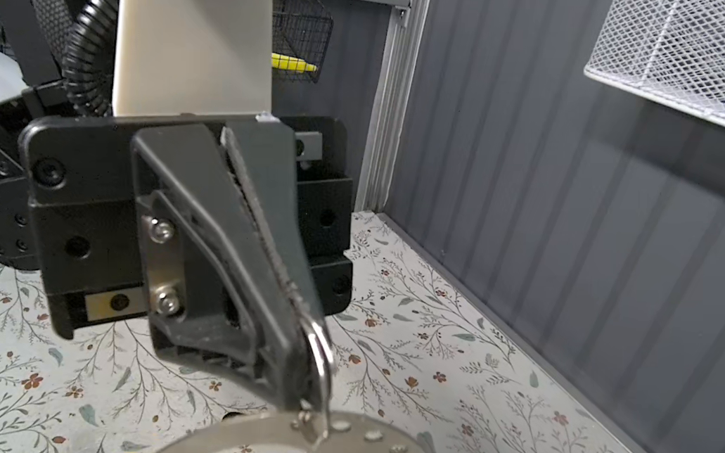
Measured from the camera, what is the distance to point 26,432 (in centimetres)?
42.5

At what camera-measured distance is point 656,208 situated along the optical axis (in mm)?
547

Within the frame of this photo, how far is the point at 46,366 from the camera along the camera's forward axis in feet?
1.61

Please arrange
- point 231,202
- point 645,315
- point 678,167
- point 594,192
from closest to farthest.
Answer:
point 231,202, point 678,167, point 645,315, point 594,192

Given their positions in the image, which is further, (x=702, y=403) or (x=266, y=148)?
(x=702, y=403)

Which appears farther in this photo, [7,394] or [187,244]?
[7,394]

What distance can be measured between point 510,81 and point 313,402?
68.4 centimetres

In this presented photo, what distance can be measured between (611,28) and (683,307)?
29.3 centimetres

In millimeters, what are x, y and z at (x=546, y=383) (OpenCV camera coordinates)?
(236, 191, 619)

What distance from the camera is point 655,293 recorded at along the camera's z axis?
557 mm

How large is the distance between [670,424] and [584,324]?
5.35 inches

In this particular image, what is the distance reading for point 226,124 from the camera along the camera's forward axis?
0.456 feet

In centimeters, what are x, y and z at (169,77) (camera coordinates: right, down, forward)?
(-5.9, -4.2, 14.1)

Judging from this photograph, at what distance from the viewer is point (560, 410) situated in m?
0.58

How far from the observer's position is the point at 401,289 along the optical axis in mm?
737

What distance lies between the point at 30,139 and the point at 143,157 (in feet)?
0.10

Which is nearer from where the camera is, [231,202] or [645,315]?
[231,202]

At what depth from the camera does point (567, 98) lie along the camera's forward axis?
62.5 cm

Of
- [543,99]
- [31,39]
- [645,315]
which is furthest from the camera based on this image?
[543,99]

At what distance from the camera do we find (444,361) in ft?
2.02

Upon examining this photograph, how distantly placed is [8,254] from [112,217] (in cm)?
11.7

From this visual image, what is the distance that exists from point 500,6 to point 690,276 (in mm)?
418

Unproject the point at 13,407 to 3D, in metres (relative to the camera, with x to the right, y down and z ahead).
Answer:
(-0.342, 0.166, 0.443)
